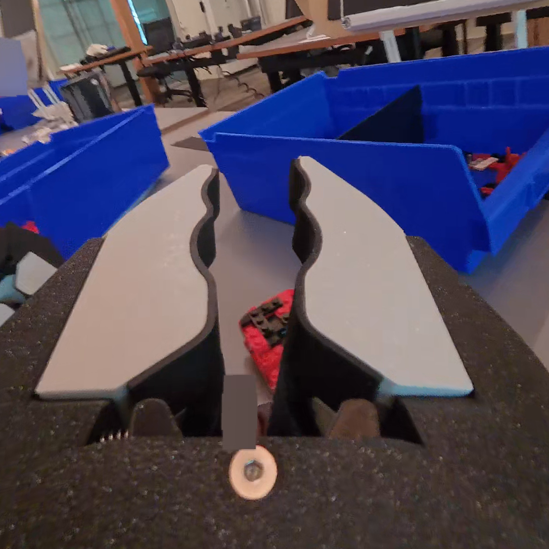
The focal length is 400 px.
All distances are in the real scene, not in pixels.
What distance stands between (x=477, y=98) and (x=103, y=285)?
42.0cm

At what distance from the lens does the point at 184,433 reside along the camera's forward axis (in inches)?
9.33

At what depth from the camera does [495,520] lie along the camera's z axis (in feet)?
0.17

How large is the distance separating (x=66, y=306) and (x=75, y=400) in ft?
0.07

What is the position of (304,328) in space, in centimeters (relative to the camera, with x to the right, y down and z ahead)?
(0.5, 0.8, 7.6)

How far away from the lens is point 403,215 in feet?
0.93

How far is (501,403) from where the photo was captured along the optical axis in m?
0.07

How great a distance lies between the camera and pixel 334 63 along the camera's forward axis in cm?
184.7

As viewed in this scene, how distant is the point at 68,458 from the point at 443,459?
48 mm

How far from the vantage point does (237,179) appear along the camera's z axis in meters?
0.41

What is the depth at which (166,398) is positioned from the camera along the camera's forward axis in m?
0.07

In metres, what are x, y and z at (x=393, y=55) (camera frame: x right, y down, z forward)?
(0.154, -0.284, 0.469)

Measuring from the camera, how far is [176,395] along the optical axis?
7.6 cm

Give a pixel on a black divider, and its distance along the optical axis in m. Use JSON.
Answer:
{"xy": [391, 115], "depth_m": 0.391}
